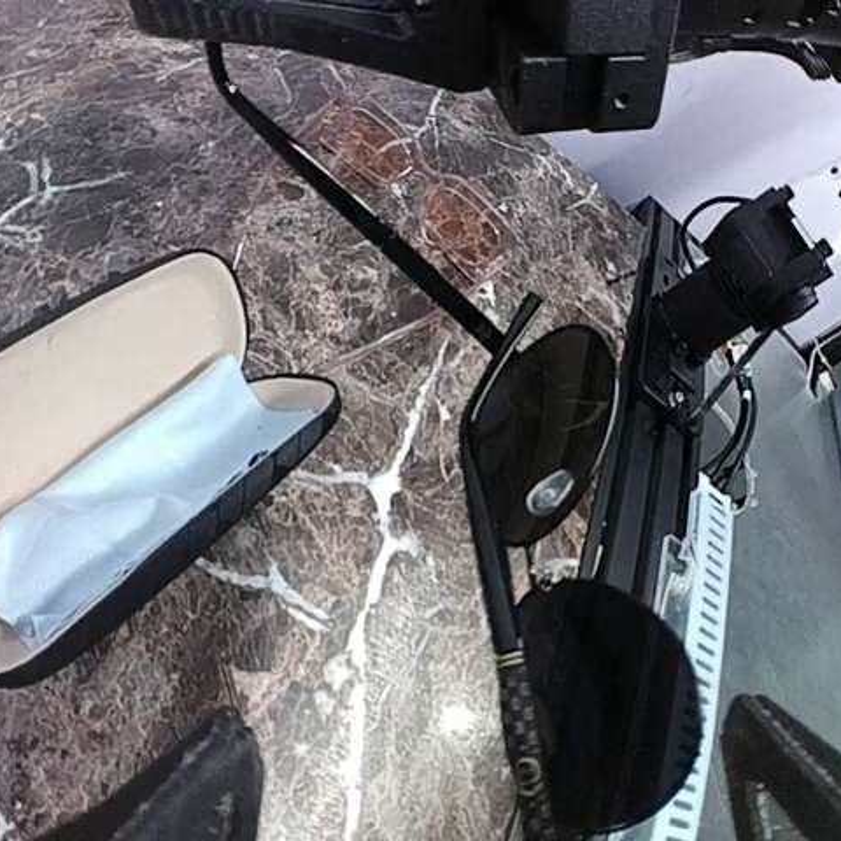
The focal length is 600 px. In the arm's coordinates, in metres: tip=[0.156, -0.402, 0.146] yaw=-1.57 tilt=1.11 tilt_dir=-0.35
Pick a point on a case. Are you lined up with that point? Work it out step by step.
Case: at (72, 377)
Going straight down, the gripper lands at: (280, 748)
Gap right in the picture ≈ -0.102 m
Gap up in the picture ≈ 0.105 m
Picture right, in the arm's axes = (cos(yaw), sin(yaw)) = (cos(-1.57), sin(-1.57)) = (0.001, -1.000)
Picture up, in the arm's axes = (-sin(yaw), cos(yaw)) = (1.000, 0.001)
Move = gap right × picture right + gap up × picture up = -0.102 × (0.001, -1.000) + 0.105 × (1.000, 0.001) = (0.105, 0.102) m
Target = tip + move = (0.156, -0.402) + (0.105, 0.102) = (0.261, -0.300) m
Distance to move = √(0.105² + 0.102²) = 0.146 m
Lined up (within 0.02 m)? 0.146 ≥ 0.02, so no
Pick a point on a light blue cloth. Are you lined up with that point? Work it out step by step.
Light blue cloth: at (58, 552)
Going straight down, the gripper lands at: (280, 748)
Gap right in the picture ≈ -0.088 m
Gap up in the picture ≈ 0.045 m
Picture right, in the arm's axes = (cos(yaw), sin(yaw)) = (cos(-1.57), sin(-1.57)) = (0.001, -1.000)
Picture up, in the arm's axes = (-sin(yaw), cos(yaw)) = (1.000, 0.001)
Move = gap right × picture right + gap up × picture up = -0.088 × (0.001, -1.000) + 0.045 × (1.000, 0.001) = (0.045, 0.088) m
Target = tip + move = (0.156, -0.402) + (0.045, 0.088) = (0.201, -0.314) m
Distance to move = √(0.045² + 0.088²) = 0.099 m
Lined up (within 0.02 m)? 0.099 ≥ 0.02, so no
